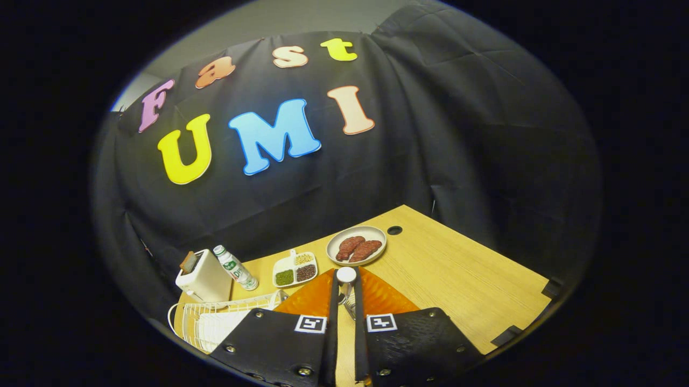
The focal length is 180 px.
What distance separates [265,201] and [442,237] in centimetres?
68.1

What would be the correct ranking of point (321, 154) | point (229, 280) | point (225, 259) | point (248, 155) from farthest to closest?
point (321, 154), point (248, 155), point (229, 280), point (225, 259)

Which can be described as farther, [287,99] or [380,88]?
[380,88]

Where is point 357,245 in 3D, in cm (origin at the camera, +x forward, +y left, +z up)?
(52.7, -2.6, -15.9)

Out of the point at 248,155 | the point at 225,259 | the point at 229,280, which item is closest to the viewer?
the point at 225,259

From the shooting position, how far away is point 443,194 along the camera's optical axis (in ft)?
2.628

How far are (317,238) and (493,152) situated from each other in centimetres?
90.7

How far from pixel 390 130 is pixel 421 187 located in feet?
1.245

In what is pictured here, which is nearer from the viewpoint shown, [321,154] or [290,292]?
[290,292]

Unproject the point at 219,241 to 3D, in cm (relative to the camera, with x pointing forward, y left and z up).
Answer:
(62.1, 58.5, -21.1)

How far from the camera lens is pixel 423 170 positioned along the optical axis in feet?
2.800

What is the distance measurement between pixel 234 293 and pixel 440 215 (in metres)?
0.995

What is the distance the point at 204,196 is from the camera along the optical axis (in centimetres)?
57.0

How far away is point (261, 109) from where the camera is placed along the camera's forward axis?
607mm

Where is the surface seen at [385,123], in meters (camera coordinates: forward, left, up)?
(0.799, -0.183, 0.446)

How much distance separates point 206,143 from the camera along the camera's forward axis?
0.535m

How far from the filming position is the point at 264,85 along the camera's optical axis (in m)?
0.576

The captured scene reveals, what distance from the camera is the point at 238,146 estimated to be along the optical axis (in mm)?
602

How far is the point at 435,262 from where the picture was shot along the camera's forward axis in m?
0.390

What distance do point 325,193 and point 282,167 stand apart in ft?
0.744

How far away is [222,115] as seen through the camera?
1.755ft

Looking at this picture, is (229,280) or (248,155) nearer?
(229,280)

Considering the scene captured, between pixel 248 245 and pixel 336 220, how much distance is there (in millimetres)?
434
